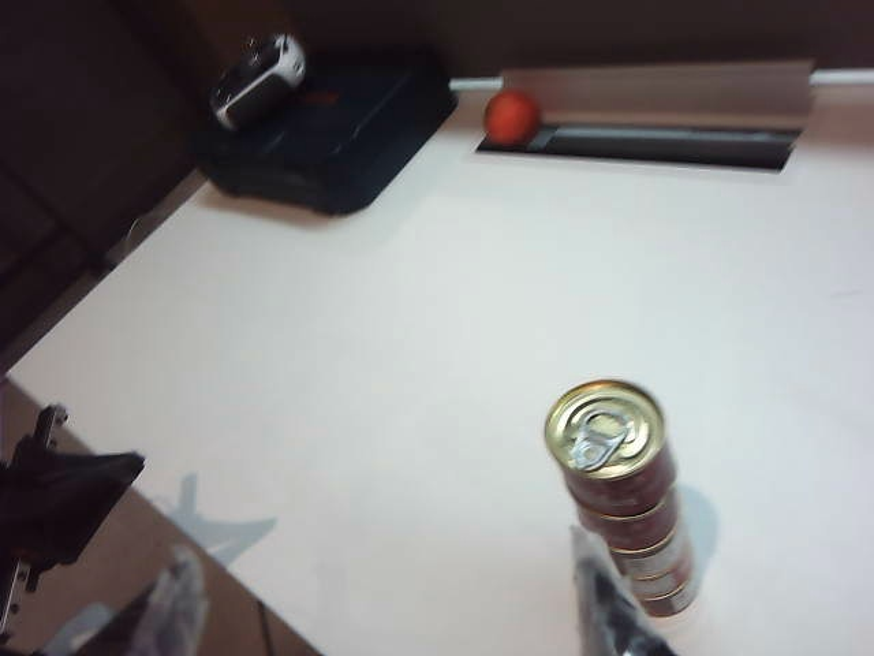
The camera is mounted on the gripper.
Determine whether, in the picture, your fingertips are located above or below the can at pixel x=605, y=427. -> below
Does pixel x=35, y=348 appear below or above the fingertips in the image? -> above
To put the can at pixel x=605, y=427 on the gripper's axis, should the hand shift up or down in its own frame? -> down
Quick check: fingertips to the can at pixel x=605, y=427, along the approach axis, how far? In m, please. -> 0.162
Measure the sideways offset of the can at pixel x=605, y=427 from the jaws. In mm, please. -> right by 80
